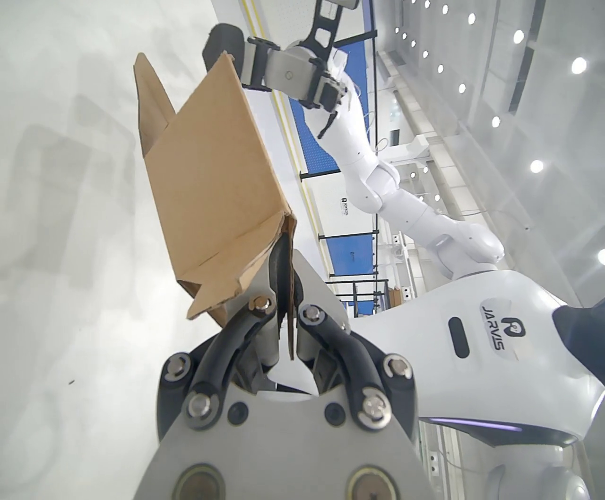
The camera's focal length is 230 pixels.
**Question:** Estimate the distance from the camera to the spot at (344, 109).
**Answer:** 36 cm

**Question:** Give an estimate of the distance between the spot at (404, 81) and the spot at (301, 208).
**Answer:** 478 cm

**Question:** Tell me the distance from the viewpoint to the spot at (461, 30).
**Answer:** 356 cm

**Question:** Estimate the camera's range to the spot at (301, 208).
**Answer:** 343 cm

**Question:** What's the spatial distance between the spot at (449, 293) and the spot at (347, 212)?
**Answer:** 356 cm

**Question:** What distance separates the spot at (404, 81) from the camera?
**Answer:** 530 cm

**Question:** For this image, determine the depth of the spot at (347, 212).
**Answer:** 383 cm

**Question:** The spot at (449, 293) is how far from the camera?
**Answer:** 43 cm

